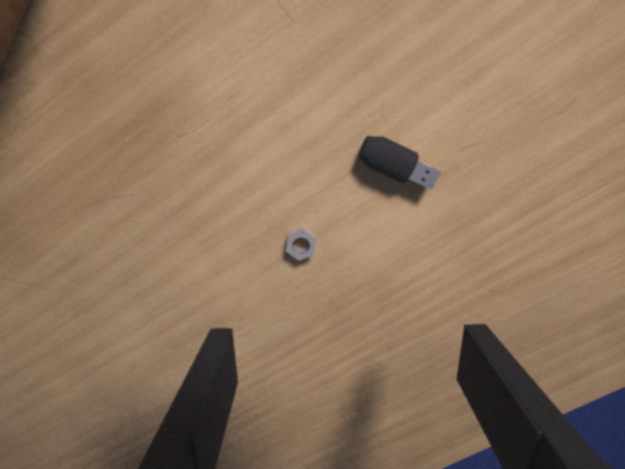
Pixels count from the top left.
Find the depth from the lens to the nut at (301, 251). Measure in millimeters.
~170 mm.
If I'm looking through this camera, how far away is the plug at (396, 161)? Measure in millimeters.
~147 mm.
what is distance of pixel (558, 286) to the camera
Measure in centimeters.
~18.3 cm.
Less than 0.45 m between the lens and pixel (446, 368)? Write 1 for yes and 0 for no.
1
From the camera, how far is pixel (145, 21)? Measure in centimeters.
~14.0 cm.
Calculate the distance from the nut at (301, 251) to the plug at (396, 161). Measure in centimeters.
~5.9 cm.
